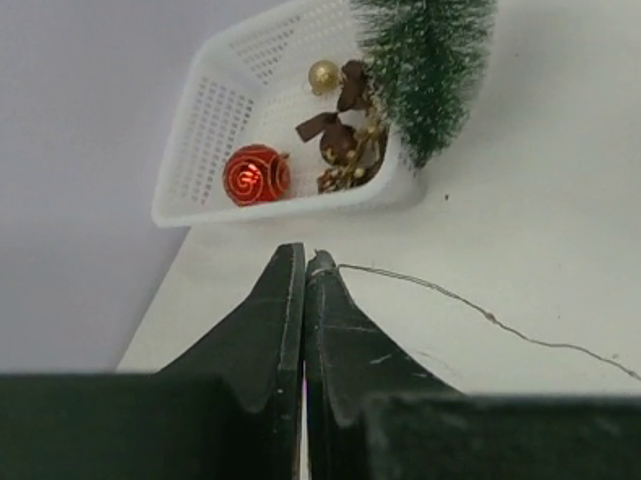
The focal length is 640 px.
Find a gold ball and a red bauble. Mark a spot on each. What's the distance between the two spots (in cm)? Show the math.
Gold ball: pixel (325, 75), depth ≈ 74.2 cm
Red bauble: pixel (255, 177), depth ≈ 71.5 cm
Gap across the image ≈ 14.4 cm
Depth gap = 74.2 - 71.5 = 2.7 cm
Total distance = √(gap across the image² + depth gap²) = √(14.4² + 2.7²) = 14.7 cm
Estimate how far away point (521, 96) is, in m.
0.591
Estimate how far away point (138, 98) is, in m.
0.791
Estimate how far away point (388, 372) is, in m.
0.080
